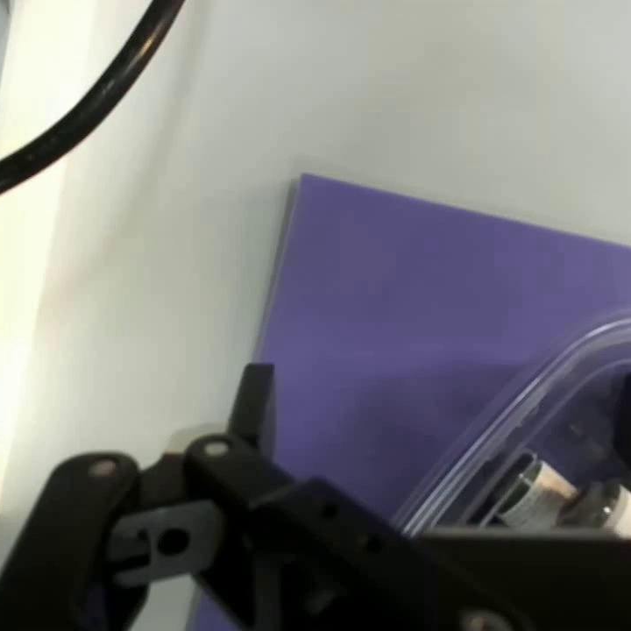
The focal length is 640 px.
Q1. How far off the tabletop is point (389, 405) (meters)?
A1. 0.000m

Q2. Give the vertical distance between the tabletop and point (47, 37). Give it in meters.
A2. 0.022m

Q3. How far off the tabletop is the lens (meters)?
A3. 0.234m

